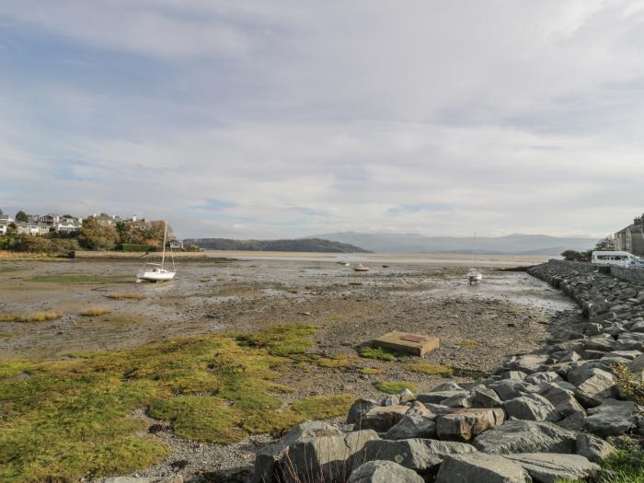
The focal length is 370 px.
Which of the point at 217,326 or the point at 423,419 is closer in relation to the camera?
the point at 423,419

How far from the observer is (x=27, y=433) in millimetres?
7492

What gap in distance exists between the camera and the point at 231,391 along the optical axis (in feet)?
33.3

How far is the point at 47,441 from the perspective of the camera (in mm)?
7148

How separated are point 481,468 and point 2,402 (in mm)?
11363

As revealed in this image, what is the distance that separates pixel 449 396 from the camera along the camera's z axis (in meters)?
7.77

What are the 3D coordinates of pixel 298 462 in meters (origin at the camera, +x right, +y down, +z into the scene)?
(-0.32, 3.02, 5.11)

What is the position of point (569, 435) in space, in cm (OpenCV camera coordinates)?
(335, 262, 505)

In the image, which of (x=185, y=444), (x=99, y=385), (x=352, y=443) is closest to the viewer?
(x=352, y=443)

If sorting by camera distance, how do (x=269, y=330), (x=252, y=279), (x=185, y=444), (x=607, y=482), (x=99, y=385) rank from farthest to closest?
(x=252, y=279), (x=269, y=330), (x=99, y=385), (x=185, y=444), (x=607, y=482)

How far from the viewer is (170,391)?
33.1ft

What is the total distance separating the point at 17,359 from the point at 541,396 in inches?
670

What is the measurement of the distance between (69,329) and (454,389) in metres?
19.3

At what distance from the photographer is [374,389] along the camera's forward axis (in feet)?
35.3

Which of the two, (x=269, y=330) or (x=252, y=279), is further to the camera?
(x=252, y=279)

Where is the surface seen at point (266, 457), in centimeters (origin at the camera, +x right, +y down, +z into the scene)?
(-81, 316, 547)

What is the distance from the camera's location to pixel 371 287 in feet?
142

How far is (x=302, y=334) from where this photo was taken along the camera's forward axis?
1806 centimetres

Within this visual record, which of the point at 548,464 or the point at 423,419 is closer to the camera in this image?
the point at 548,464

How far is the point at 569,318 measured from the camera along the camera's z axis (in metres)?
23.2

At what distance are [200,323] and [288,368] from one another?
10610 millimetres

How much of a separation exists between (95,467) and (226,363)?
627cm

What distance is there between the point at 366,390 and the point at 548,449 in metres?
6.26
